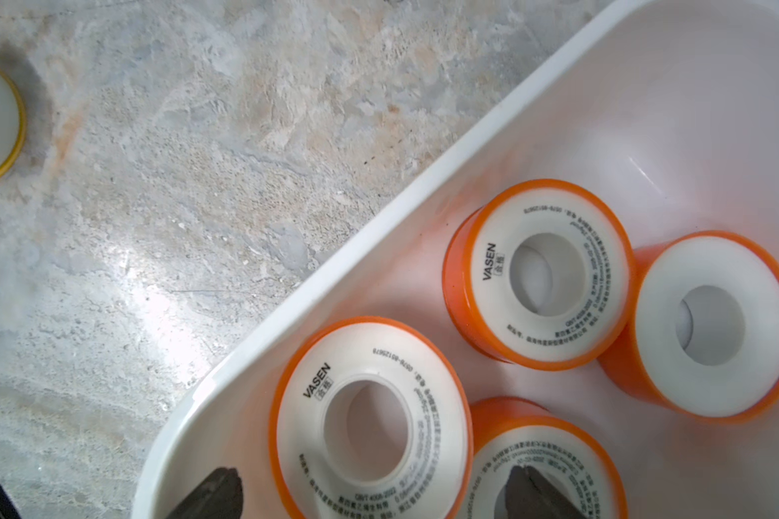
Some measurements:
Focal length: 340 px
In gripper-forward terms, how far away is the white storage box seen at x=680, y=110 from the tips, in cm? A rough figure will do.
9 cm
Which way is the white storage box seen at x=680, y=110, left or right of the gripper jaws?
Right
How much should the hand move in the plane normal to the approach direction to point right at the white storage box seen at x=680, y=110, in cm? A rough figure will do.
Right 12 cm / up 9 cm
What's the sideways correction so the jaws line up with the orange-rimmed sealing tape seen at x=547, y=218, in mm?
Right 68 mm
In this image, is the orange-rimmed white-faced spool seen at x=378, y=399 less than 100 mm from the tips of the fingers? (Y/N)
Y
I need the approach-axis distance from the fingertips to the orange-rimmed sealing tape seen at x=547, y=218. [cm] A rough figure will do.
7 cm
